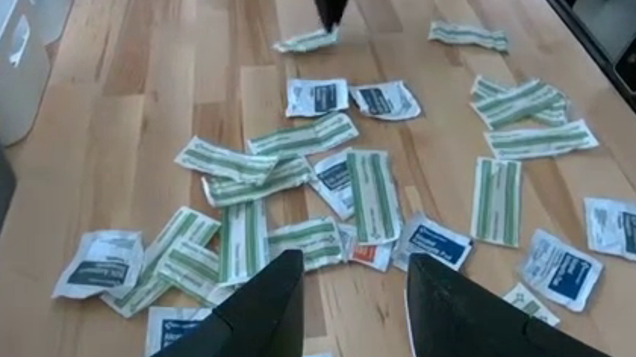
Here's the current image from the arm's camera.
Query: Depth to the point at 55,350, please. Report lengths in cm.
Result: 29.3 cm
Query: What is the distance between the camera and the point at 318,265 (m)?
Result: 0.333 m
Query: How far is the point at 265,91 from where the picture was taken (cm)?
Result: 45.6 cm
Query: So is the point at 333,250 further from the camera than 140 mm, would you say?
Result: Yes
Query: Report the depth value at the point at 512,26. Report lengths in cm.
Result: 53.7 cm
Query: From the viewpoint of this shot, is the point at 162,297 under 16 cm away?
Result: No
